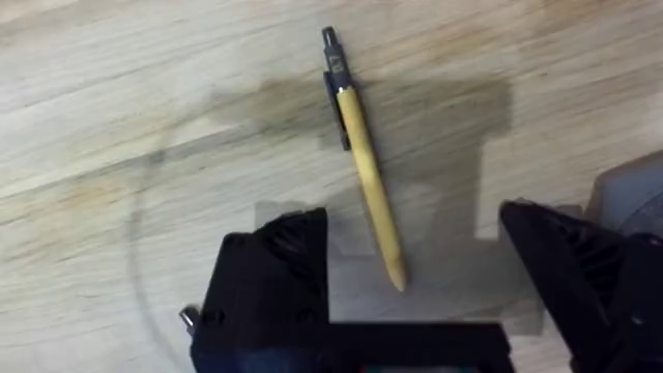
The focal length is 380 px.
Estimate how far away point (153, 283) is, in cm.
22.4
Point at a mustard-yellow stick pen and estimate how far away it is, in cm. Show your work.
Position in the image: (365, 170)
Opposite edges: (324, 28), (400, 290)
Size in the image = √((400 − 324)² + (290 − 28)²) = 273 px
Physical size ≈ 14.8 cm
Depth = focal length × physical size ÷ size in the image = 380 × 14.8 ÷ 273 = 20.6 cm
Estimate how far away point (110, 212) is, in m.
0.221
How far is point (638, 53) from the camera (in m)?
0.196
